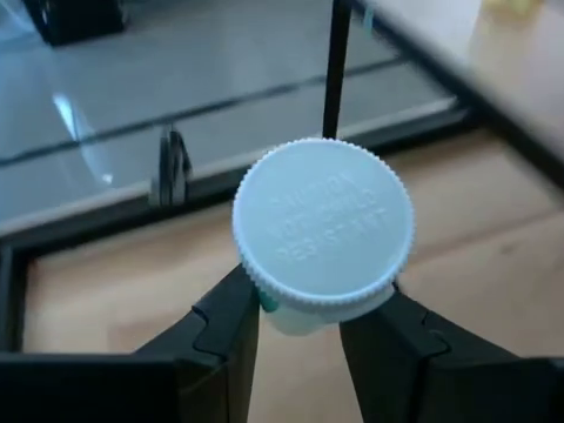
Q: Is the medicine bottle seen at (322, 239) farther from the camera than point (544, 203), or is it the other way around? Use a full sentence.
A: Of the medicine bottle seen at (322, 239) and point (544, 203), the more remote from the camera is point (544, 203).
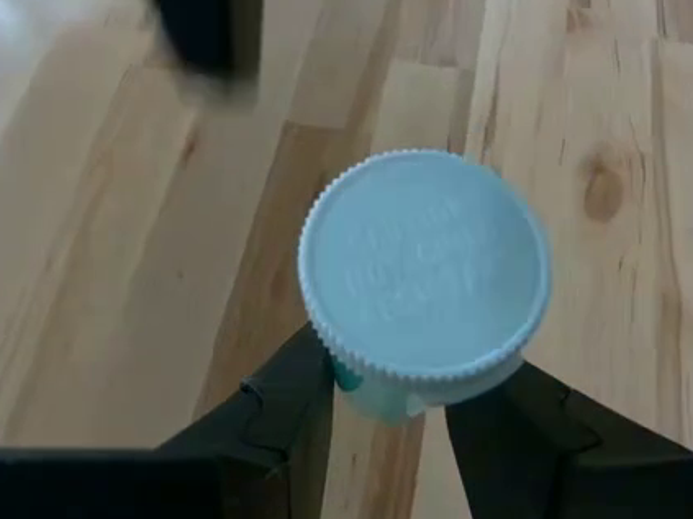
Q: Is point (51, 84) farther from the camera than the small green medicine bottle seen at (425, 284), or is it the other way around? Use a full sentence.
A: Of point (51, 84) and the small green medicine bottle seen at (425, 284), the more remote from the camera is point (51, 84).
